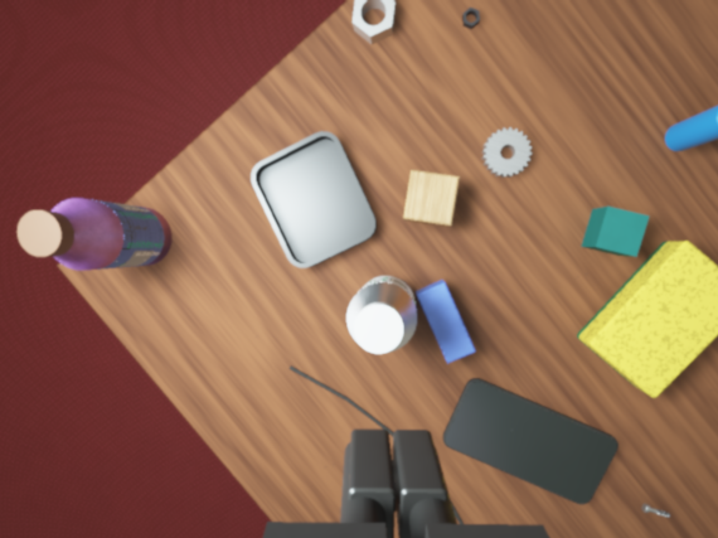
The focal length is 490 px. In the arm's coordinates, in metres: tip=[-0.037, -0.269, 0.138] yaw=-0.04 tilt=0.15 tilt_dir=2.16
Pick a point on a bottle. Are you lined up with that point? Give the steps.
Bottle: pixel (383, 318)
Where the gripper would land: (399, 324)
Error right in the image ≈ -0.010 m
Error up in the image ≈ 0.004 m
Image right, in the arm's axes = (cos(yaw), sin(yaw)) = (cos(-0.04), sin(-0.04)) = (0.999, -0.040)
Image up, in the arm's axes = (-sin(yaw), cos(yaw)) = (0.040, 0.999)
Move = error right × image right + error up × image up = -0.010 × (0.999, -0.040) + 0.004 × (0.040, 0.999) = (-0.010, 0.004) m
New position = tip + move = (-0.037, -0.269) + (-0.010, 0.004) = (-0.047, -0.265) m
Distance to move = √((-0.010)² + 0.004²) = 0.011 m
Lined up (within 0.02 m)? 0.011 < 0.02, so yes
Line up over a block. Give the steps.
Block: pixel (445, 321)
Where the gripper would land: (399, 324)
Error right in the image ≈ 0.037 m
Error up in the image ≈ -0.015 m
Image right, in the arm's axes = (cos(yaw), sin(yaw)) = (cos(-0.04), sin(-0.04)) = (0.999, -0.040)
Image up, in the arm's axes = (-sin(yaw), cos(yaw)) = (0.040, 0.999)
Move = error right × image right + error up × image up = 0.037 × (0.999, -0.040) + (-0.015) × (0.040, 0.999) = (0.036, -0.016) m
New position = tip + move = (-0.037, -0.269) + (0.036, -0.016) = (-0.001, -0.285) m
Distance to move = √(0.036² + (-0.016)²) = 0.039 m
Already lined up (within 0.02 m)? 0.039 ≥ 0.02, so no
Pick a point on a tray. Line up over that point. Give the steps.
Tray: pixel (314, 199)
Where the gripper would land: (399, 324)
Error right in the image ≈ -0.078 m
Error up in the image ≈ 0.085 m
Image right, in the arm's axes = (cos(yaw), sin(yaw)) = (cos(-0.04), sin(-0.04)) = (0.999, -0.040)
Image up, in the arm's axes = (-sin(yaw), cos(yaw)) = (0.040, 0.999)
Move = error right × image right + error up × image up = -0.078 × (0.999, -0.040) + 0.085 × (0.040, 0.999) = (-0.075, 0.088) m
New position = tip + move = (-0.037, -0.269) + (-0.075, 0.088) = (-0.112, -0.181) m
Distance to move = √((-0.075)² + 0.088²) = 0.116 m
Already lined up (within 0.02 m)? 0.116 ≥ 0.02, so no
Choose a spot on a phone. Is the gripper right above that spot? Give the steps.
Phone: pixel (529, 441)
Where the gripper would land: (399, 324)
Error right in the image ≈ 0.116 m
Error up in the image ≈ -0.122 m
Image right, in the arm's axes = (cos(yaw), sin(yaw)) = (cos(-0.04), sin(-0.04)) = (0.999, -0.040)
Image up, in the arm's axes = (-sin(yaw), cos(yaw)) = (0.040, 0.999)
Move = error right × image right + error up × image up = 0.116 × (0.999, -0.040) + (-0.122) × (0.040, 0.999) = (0.111, -0.127) m
New position = tip + move = (-0.037, -0.269) + (0.111, -0.127) = (0.074, -0.396) m
Distance to move = √(0.111² + (-0.127)²) = 0.169 m
Lined up (within 0.02 m)? 0.169 ≥ 0.02, so no
